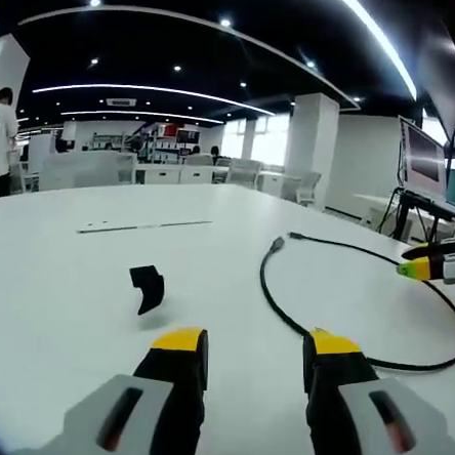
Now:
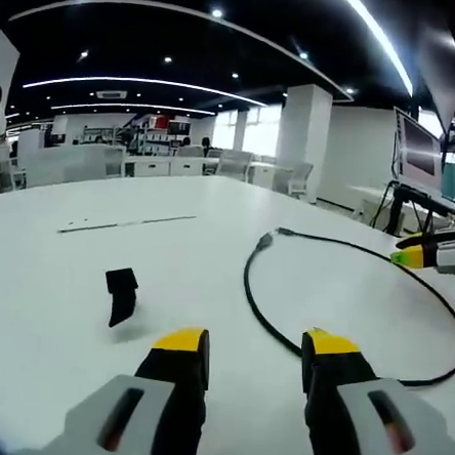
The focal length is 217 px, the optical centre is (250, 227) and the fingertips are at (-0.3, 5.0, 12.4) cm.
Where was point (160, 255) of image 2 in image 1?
[180, 255]
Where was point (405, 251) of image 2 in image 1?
[412, 263]
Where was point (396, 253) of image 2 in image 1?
[403, 264]
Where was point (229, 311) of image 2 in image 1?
[243, 307]
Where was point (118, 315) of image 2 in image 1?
[148, 303]
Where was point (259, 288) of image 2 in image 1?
[275, 287]
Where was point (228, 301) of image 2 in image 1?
[243, 299]
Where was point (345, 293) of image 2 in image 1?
[354, 292]
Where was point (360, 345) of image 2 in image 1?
[361, 346]
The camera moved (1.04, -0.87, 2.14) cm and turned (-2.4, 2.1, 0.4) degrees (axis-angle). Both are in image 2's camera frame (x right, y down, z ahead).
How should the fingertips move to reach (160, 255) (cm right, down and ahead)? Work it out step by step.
In image 1: (180, 255)
Lens distortion: too large to triangulate
Depth ≈ 26.9 cm
Right of the camera ≈ -12.0 cm
Down from the camera ≈ 3.8 cm
Offset = (right, down, depth) − fingertips = (-12.0, 3.8, 26.9) − (-0.3, 5.0, 12.4) = (-11.7, -1.2, 14.5) cm
Between the fingers? no
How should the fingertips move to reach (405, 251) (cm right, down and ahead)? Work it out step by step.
In image 1: (412, 263)
Lens distortion: too large to triangulate
Depth ≈ 22.1 cm
Right of the camera ≈ 19.6 cm
Down from the camera ≈ 3.1 cm
Offset = (right, down, depth) − fingertips = (19.6, 3.1, 22.1) − (-0.3, 5.0, 12.4) = (19.9, -1.9, 9.7) cm
Between the fingers? no
